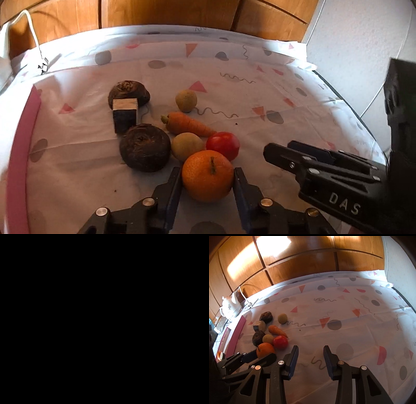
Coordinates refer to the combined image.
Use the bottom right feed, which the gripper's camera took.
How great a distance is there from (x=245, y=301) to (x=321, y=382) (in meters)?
0.627

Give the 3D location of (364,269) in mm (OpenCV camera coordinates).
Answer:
(329, -350, 305)

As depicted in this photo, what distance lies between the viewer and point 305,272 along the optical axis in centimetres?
36.1

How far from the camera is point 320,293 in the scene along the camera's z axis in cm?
25.3

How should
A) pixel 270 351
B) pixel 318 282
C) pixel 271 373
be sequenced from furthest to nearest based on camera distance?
pixel 318 282, pixel 270 351, pixel 271 373

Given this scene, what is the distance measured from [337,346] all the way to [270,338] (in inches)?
5.20

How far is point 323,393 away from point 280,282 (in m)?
0.514

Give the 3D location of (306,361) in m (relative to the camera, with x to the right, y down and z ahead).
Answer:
(-0.007, 0.059, 0.125)

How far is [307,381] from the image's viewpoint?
102mm

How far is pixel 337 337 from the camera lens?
0.466 ft

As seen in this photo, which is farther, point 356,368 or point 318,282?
point 318,282

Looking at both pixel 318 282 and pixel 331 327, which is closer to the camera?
pixel 331 327

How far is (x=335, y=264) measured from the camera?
1.047 feet

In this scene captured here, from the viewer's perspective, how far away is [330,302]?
216mm

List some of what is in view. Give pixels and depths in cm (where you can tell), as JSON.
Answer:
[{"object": "white teapot", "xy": [228, 307]}, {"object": "orange", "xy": [265, 350], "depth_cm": 11.8}]

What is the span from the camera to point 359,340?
12.6cm

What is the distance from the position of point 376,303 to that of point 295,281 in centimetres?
38.8

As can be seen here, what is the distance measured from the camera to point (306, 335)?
16.0cm
